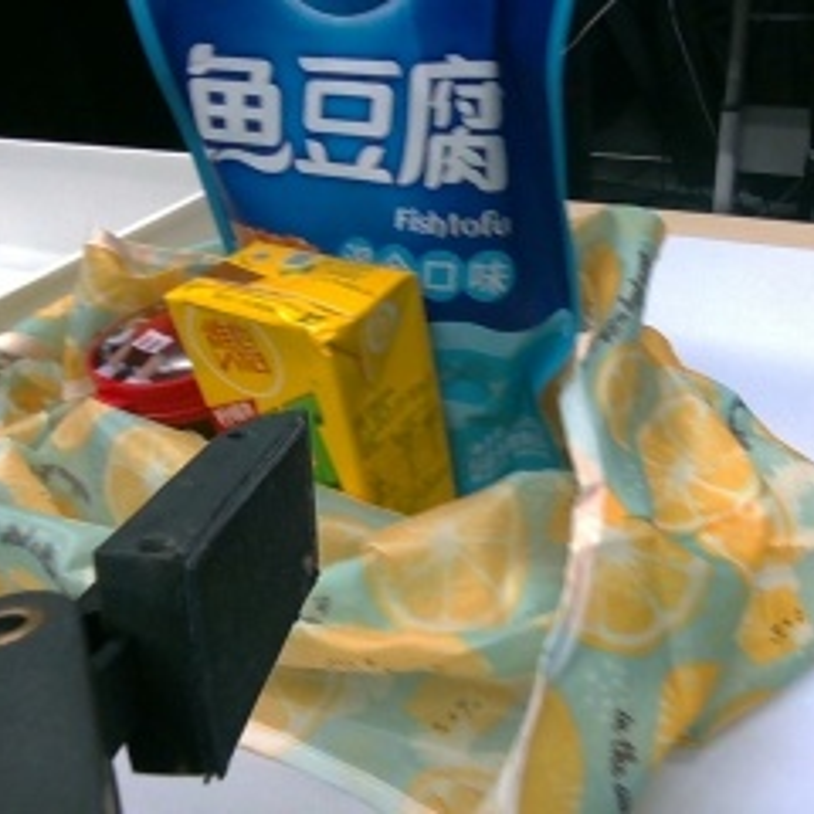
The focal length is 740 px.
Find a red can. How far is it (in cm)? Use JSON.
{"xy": [140, 364], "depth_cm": 24.5}
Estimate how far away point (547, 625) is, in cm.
17.6
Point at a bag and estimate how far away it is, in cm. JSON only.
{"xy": [676, 510], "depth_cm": 20.5}
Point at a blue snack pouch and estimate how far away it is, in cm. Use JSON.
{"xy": [371, 154], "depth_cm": 22.3}
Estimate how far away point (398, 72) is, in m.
0.21
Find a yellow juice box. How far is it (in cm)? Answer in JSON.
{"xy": [300, 364], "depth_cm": 19.9}
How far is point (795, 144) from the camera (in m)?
1.59
